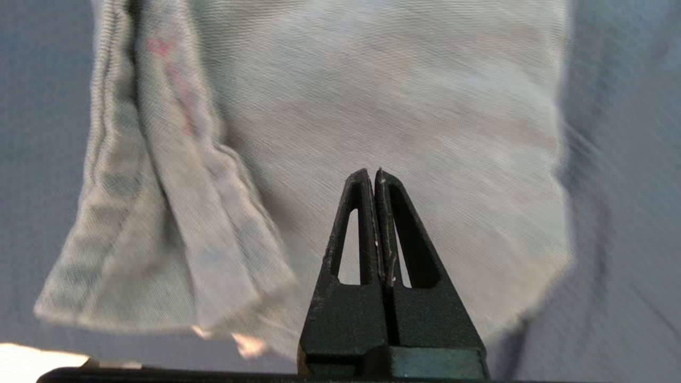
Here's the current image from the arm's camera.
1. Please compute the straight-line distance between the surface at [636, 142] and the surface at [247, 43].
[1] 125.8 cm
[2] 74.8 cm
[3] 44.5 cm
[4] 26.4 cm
4
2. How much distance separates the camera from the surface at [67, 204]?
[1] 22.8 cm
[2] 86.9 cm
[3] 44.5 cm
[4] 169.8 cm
1
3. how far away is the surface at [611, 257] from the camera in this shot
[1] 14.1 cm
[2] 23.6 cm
2
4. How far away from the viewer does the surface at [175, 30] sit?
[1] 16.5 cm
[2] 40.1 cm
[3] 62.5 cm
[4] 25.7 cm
1
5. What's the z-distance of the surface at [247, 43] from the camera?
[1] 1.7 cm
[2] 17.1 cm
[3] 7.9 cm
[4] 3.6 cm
2
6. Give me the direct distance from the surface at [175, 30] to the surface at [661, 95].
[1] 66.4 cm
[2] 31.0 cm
2
